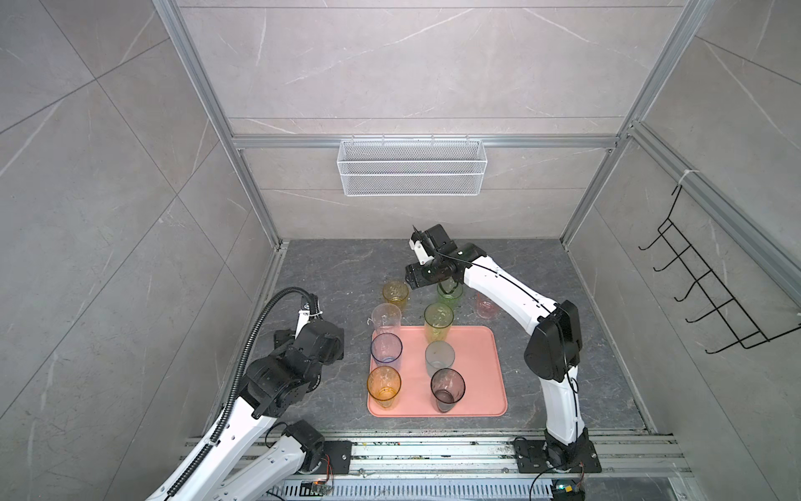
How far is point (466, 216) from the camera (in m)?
1.182
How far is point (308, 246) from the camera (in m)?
1.221
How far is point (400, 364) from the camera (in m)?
0.899
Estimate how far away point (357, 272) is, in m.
1.133
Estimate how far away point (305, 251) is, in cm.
120.8
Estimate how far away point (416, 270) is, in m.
0.802
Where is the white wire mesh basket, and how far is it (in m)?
(367, 172), 0.904 m
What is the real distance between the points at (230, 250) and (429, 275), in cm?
65.4
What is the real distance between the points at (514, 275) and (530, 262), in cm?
9.6
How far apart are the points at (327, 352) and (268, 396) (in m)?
0.111
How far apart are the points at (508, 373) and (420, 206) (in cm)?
65.0
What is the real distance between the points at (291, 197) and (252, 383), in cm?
80.7
